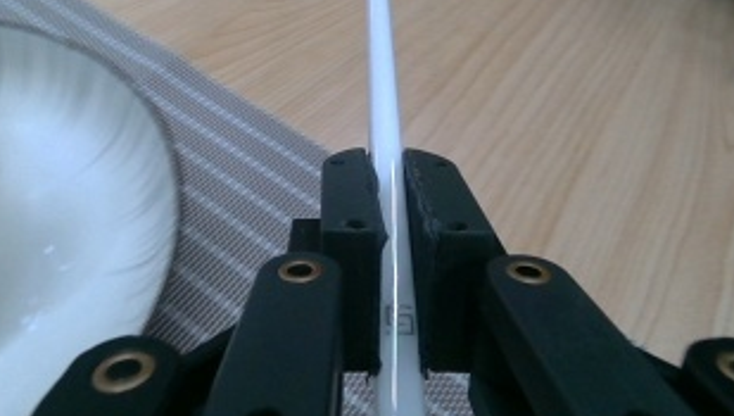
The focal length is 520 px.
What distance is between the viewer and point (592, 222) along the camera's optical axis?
0.702 ft

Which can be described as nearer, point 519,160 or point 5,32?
point 5,32

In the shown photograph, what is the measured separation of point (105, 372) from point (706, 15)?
39.2 cm

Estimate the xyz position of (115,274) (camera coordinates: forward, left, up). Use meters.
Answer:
(0.158, 0.078, -0.021)

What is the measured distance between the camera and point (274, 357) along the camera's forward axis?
0.060 meters

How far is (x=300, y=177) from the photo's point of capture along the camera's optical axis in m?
0.204

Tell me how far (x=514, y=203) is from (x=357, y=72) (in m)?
0.096

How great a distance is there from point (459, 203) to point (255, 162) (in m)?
0.129

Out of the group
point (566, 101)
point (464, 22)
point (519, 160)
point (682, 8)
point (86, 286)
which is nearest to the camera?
point (86, 286)

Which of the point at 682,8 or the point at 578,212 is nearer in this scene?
the point at 578,212

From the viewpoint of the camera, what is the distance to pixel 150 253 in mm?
154

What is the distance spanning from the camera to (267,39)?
0.819 ft

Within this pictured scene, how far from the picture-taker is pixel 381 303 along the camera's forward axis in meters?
0.091

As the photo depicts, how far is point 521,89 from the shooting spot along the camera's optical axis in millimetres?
257

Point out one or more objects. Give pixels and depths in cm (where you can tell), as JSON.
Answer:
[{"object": "striped grey placemat", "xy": [229, 141], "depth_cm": 20.8}, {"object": "white saucer", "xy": [62, 238], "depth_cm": 16.6}, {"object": "thin white chopstick", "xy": [381, 96]}]

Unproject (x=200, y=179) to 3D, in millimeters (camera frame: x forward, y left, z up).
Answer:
(195, 64, 11)

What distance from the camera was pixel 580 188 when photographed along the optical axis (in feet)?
0.736

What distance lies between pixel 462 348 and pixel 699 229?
0.185 m
